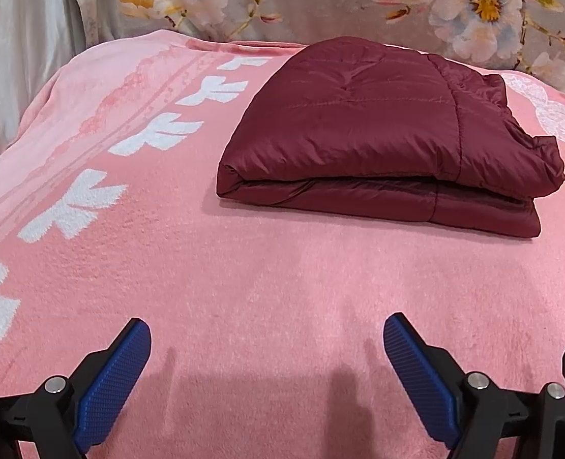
depth at the point at <209, 239>:
21.1 centimeters.
farther object (the point at <86, 73> | the point at <421, 349>):
The point at <86, 73>.
depth to the point at <215, 136>:
34.4 centimeters.
the point at <34, 86>/the point at <178, 132> farther from lens:
The point at <34, 86>.
